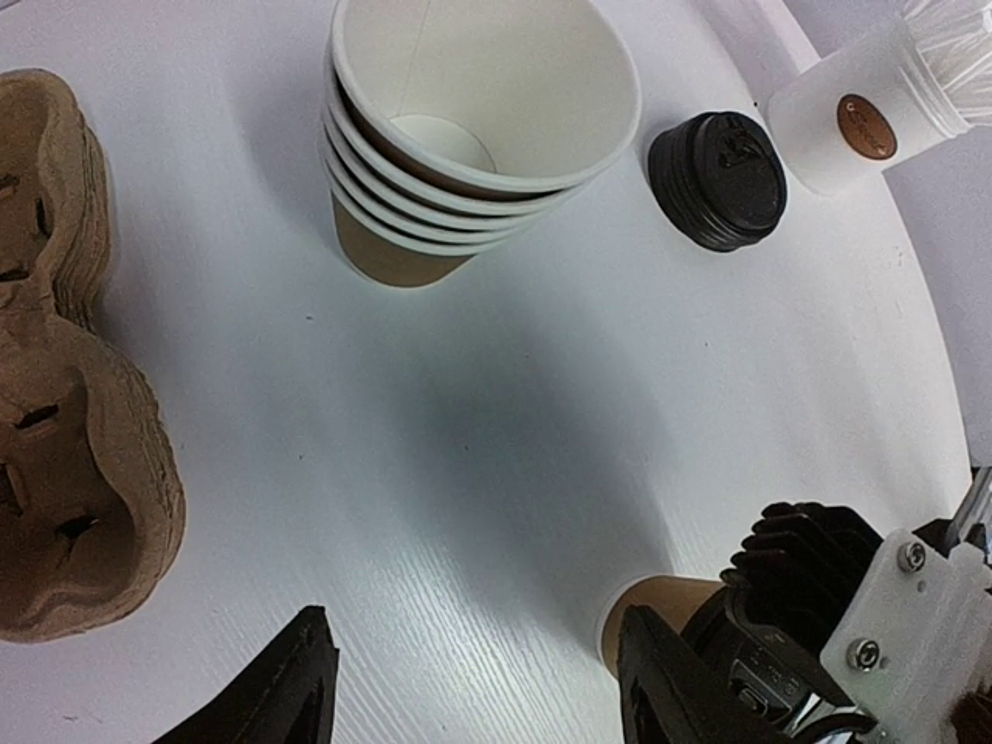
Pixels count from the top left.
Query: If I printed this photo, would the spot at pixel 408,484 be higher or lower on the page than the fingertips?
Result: The spot at pixel 408,484 is higher in the photo.
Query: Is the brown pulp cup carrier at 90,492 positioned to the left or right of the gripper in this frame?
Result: Pretty sure it's left.
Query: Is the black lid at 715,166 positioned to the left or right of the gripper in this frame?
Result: Pretty sure it's right.
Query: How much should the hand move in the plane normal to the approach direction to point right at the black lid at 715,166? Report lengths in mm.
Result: It's 140mm right and 74mm up in the gripper's frame.
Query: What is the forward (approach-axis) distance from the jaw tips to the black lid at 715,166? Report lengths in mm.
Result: The black lid at 715,166: 243mm.
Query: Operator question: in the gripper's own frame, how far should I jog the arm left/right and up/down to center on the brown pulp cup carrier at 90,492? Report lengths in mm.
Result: You'd move 151mm left and 27mm down.
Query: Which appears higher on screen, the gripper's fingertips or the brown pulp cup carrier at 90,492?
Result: In the 2D image, the brown pulp cup carrier at 90,492 appears higher than the gripper's fingertips.
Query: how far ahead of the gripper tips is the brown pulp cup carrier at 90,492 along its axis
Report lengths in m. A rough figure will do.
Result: 0.06m or so.
